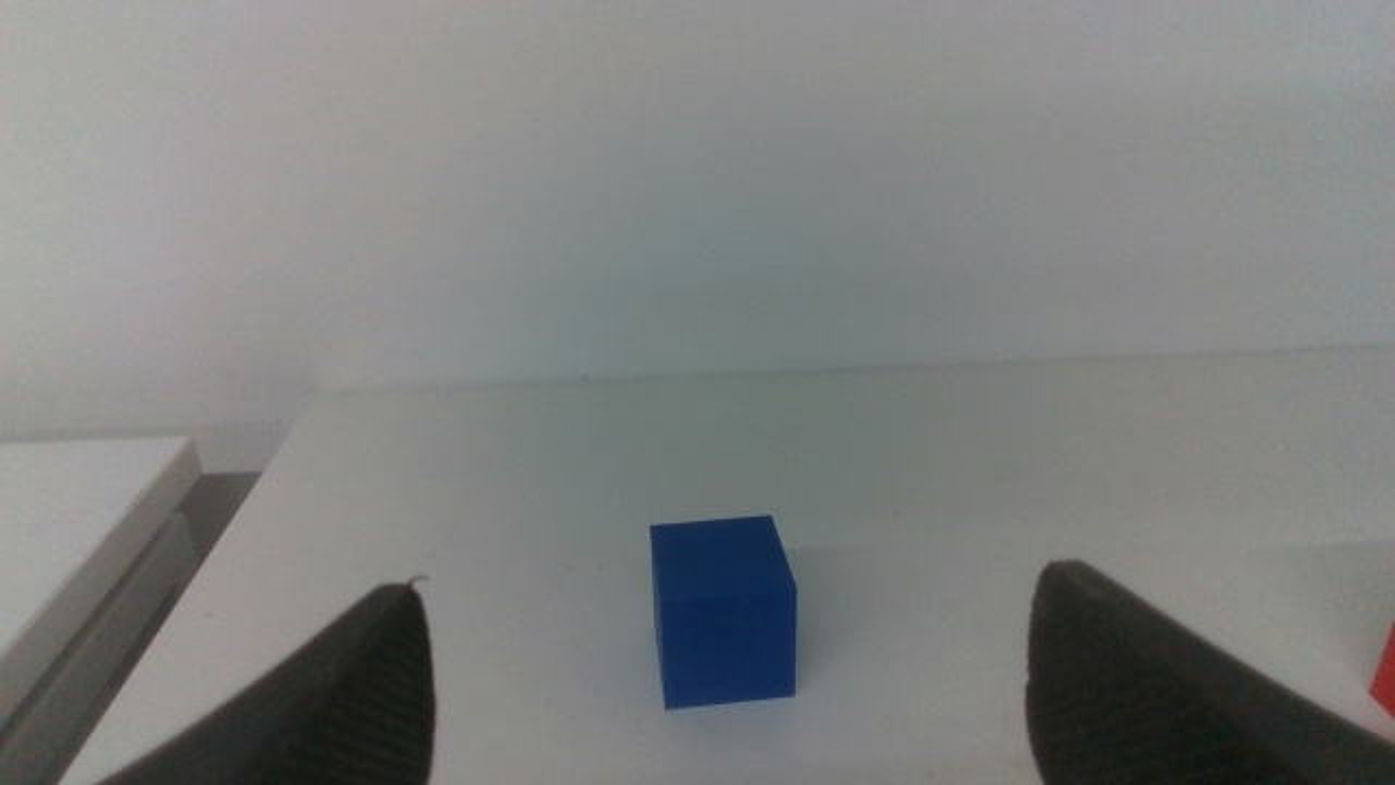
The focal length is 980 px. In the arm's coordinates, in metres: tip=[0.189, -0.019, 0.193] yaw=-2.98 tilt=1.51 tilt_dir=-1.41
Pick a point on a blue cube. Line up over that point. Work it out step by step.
Blue cube: pixel (724, 611)
Where the gripper would land: below the picture
Offset right in the picture ≈ 0.006 m
Offset up in the picture ≈ 0.192 m
Picture right, in the arm's axes = (cos(yaw), sin(yaw)) = (cos(-2.98), sin(-2.98)) = (-0.987, -0.161)
Picture up, in the arm's axes = (-sin(yaw), cos(yaw)) = (0.161, -0.987)
Move = offset right × picture right + offset up × picture up = 0.006 × (-0.987, -0.161) + 0.192 × (0.161, -0.987) = (0.025, -0.190) m
Goal = tip + move = (0.189, -0.019) + (0.025, -0.190) = (0.214, -0.209) m
Length of the move = √(0.025² + (-0.190)²) = 0.192 m
Lined up to begin with (within 0.02 m)? 0.192 ≥ 0.02, so no
